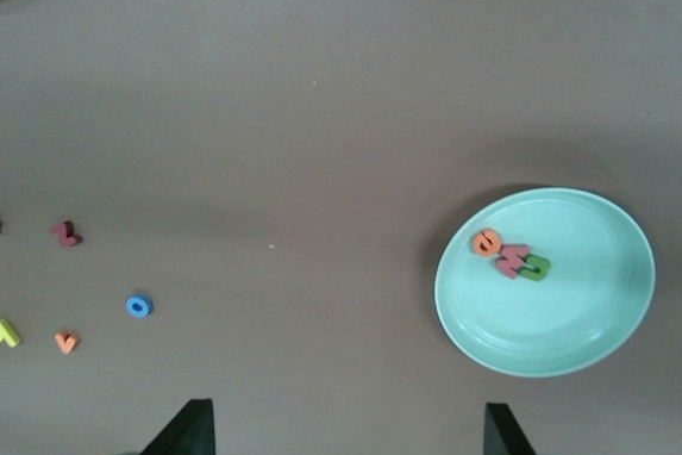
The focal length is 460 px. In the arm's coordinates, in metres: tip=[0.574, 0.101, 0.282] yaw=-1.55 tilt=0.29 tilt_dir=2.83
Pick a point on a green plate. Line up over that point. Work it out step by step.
Green plate: pixel (571, 315)
Where the gripper would land: (397, 192)
Offset right in the picture ≈ 0.173 m
Offset up in the picture ≈ -0.125 m
Picture right, in the arm's axes = (cos(yaw), sin(yaw)) = (cos(-1.55), sin(-1.55)) = (0.021, -1.000)
Picture up, in the arm's axes = (-sin(yaw), cos(yaw)) = (1.000, 0.021)
Move = offset right × picture right + offset up × picture up = 0.173 × (0.021, -1.000) + (-0.125) × (1.000, 0.021) = (-0.121, -0.176) m
New position = tip + move = (0.574, 0.101) + (-0.121, -0.176) = (0.453, -0.075) m
Length of the move = √((-0.121)² + (-0.176)²) = 0.214 m
Lined up before the move (within 0.02 m)? 0.214 ≥ 0.02, so no
